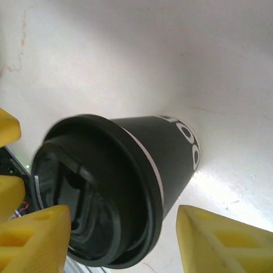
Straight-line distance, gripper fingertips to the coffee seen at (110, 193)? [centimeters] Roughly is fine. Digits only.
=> 1
